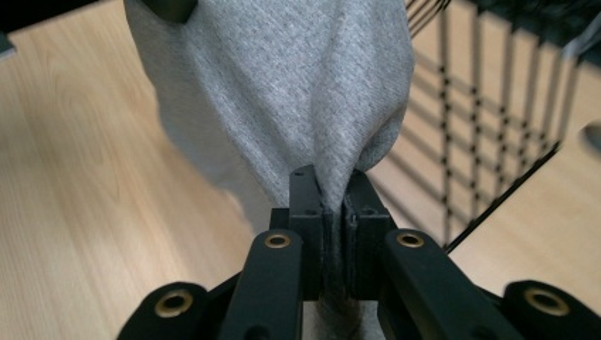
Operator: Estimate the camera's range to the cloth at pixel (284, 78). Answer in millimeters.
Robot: 105 millimetres.
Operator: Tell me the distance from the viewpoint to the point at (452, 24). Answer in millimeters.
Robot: 387 millimetres.
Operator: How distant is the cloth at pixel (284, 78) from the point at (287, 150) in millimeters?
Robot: 25 millimetres.
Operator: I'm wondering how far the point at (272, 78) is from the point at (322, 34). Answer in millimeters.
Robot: 22 millimetres.
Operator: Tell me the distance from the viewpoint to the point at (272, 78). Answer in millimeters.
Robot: 106 millimetres.
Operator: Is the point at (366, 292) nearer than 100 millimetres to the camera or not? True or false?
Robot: True.
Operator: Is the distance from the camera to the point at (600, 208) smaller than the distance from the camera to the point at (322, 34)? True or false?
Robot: False.
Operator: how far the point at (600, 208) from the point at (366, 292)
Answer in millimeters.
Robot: 288 millimetres.
